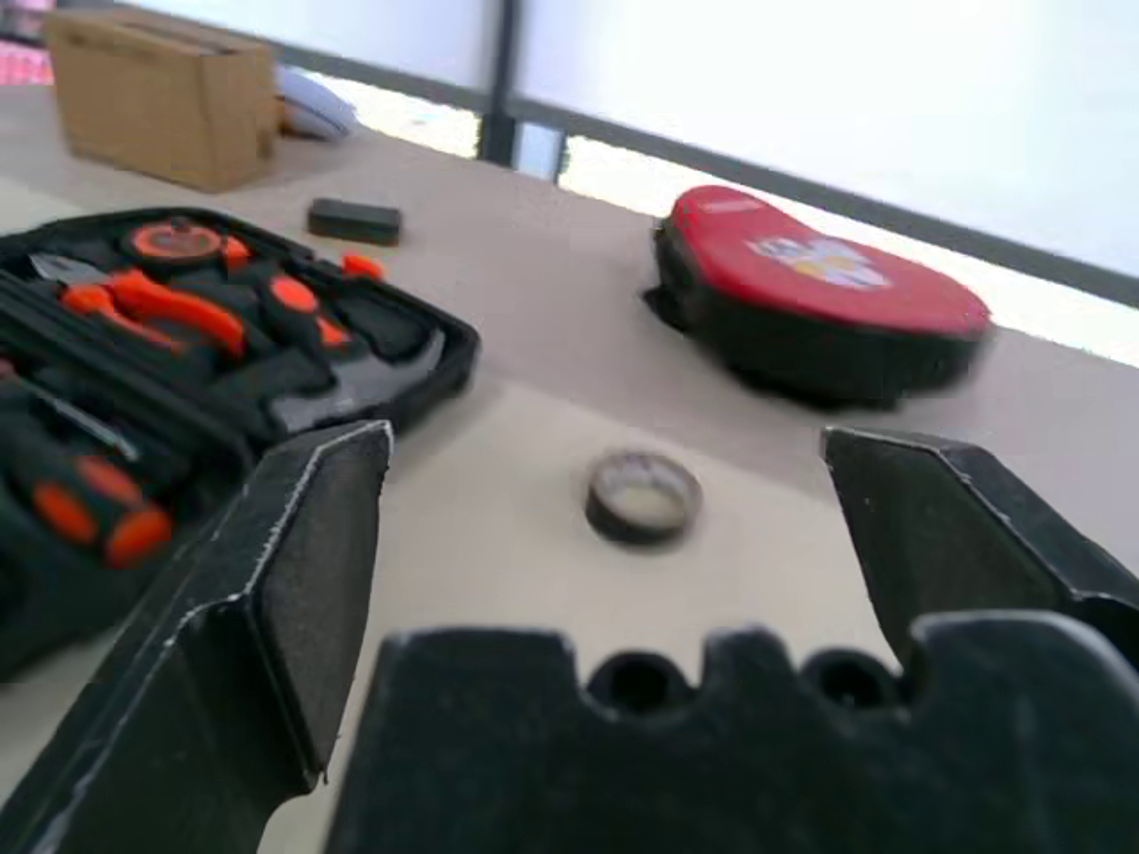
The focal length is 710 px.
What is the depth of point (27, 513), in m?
0.232
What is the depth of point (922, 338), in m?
0.400
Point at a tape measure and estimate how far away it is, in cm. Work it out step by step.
Position in the image: (643, 502)
Endpoints: (589, 491), (698, 508)
Span in pixels = √((698 − 589)² + (508 − 491)²) = 110 px
Actual span ≈ 5.3 cm
Depth = focal length × actual span / span in pixels = 710 × 5.3 / 110 = 34.2 cm
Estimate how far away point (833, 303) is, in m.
0.412
